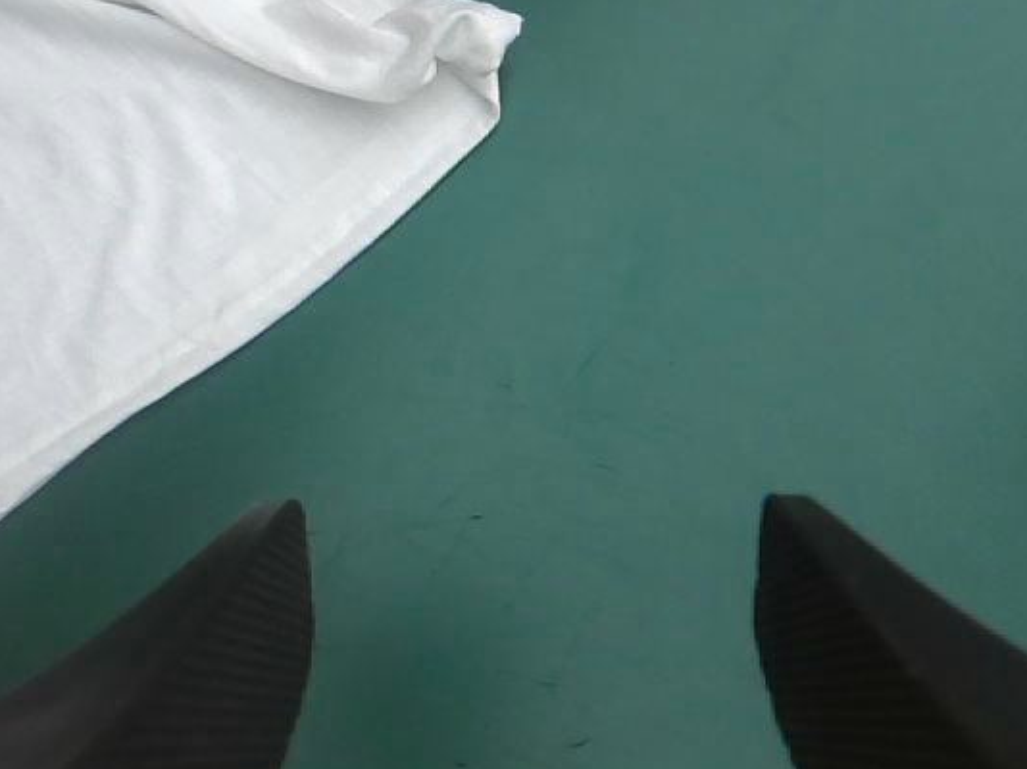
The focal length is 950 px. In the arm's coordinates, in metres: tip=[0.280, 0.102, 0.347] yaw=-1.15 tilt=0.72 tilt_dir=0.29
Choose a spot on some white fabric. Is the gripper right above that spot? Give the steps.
White fabric: pixel (158, 131)
Going straight down, the gripper lands at: (430, 633)
Offset right in the image ≈ -0.130 m
Offset up in the image ≈ 0.206 m
Image right, in the arm's axes = (cos(yaw), sin(yaw)) = (cos(-1.15), sin(-1.15)) = (0.408, -0.913)
Image up, in the arm's axes = (-sin(yaw), cos(yaw)) = (0.913, 0.408)
Move = offset right * image right + offset up * image up = -0.130 * (0.408, -0.913) + 0.206 * (0.913, 0.408) = (0.135, 0.203) m
New position = tip + move = (0.280, 0.102) + (0.135, 0.203) = (0.415, 0.305) m
Length of the move = sqrt(0.135^2 + 0.203^2) = 0.244 m
Lined up (within 0.02 m)? 0.244 >= 0.02, so no
